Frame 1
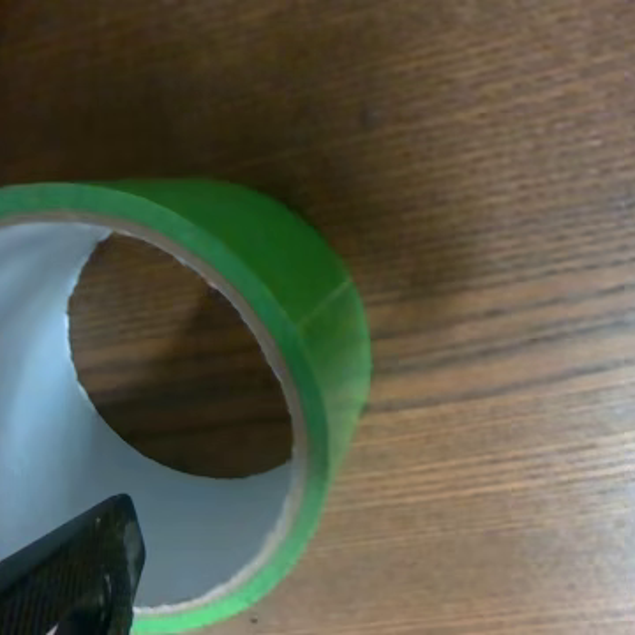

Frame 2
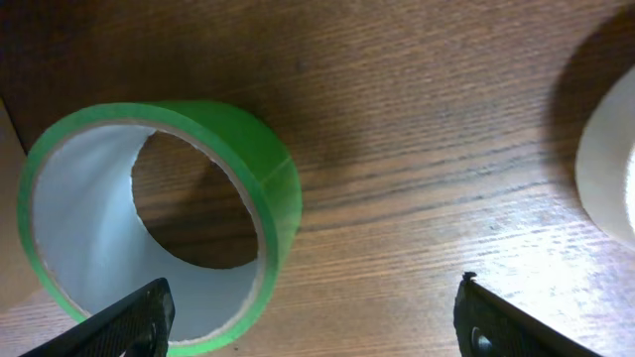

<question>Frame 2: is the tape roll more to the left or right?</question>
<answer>left</answer>
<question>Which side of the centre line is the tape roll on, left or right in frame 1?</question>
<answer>left</answer>
